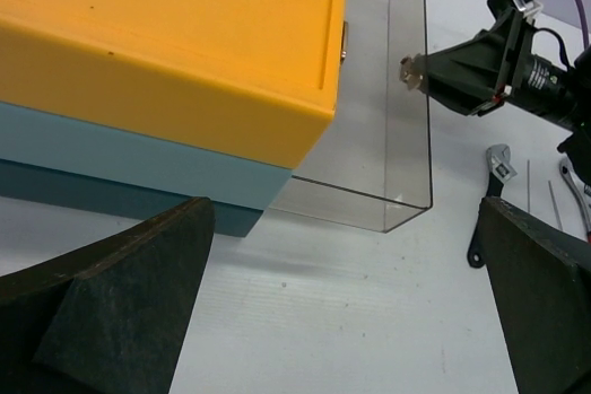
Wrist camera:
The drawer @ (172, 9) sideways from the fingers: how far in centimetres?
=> Left 8.8 centimetres
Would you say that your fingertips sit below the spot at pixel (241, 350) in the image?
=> No
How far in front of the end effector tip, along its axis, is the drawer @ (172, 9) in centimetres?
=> 11.1 centimetres
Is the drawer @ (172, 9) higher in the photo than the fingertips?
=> Yes
